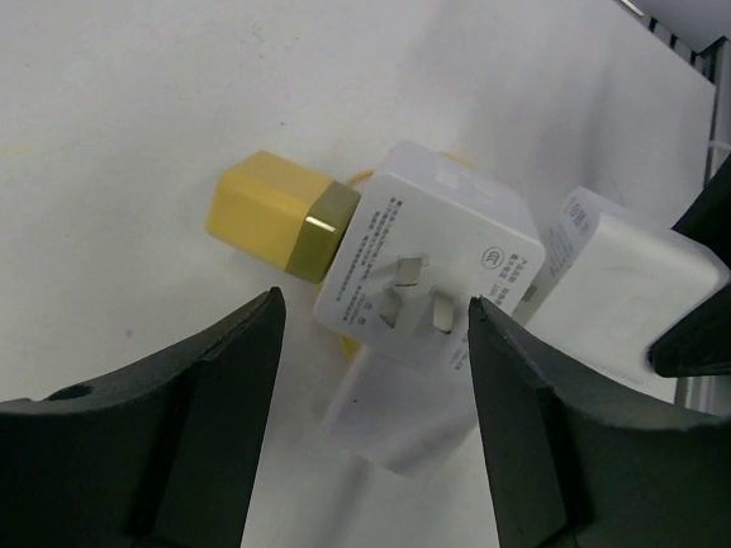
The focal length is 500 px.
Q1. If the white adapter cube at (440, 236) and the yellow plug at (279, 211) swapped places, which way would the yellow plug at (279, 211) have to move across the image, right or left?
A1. Right

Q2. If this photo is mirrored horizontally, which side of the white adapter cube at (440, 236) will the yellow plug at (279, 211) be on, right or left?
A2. Right

